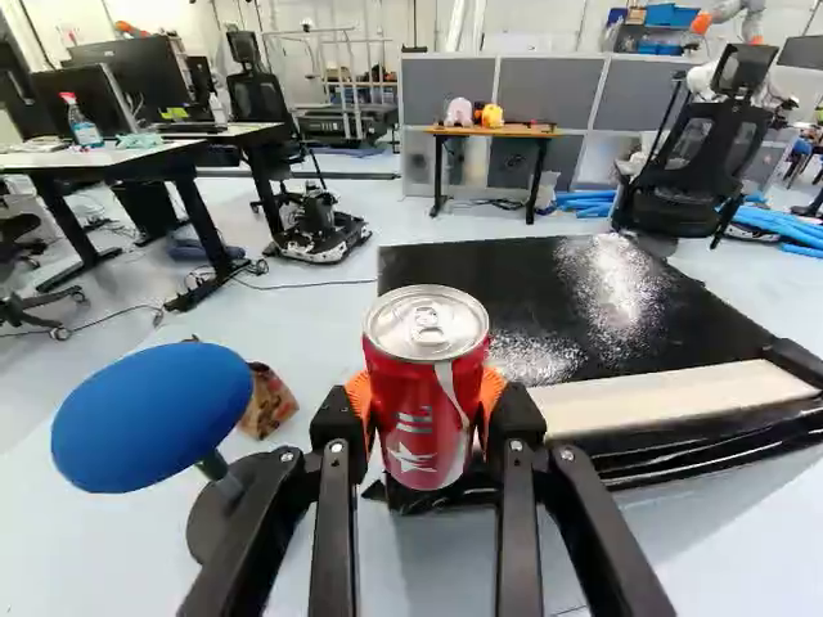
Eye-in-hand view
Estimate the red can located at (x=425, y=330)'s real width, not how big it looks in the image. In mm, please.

Close to 49 mm.

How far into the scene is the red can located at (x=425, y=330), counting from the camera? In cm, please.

Roughly 13.4 cm.

